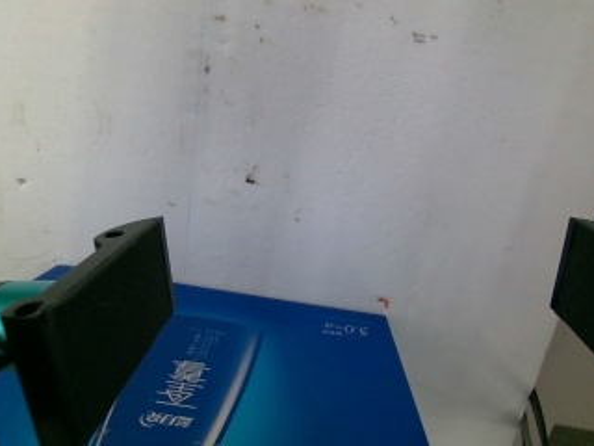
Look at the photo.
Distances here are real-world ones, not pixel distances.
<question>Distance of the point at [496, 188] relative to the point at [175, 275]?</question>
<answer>Best guess: 24.5 centimetres.</answer>
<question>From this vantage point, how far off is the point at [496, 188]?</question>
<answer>It's about 28.2 centimetres away.</answer>
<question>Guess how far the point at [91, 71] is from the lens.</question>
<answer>Approximately 26.7 centimetres.</answer>
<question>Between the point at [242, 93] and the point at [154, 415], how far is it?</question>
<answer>Around 19.2 centimetres, point to point.</answer>
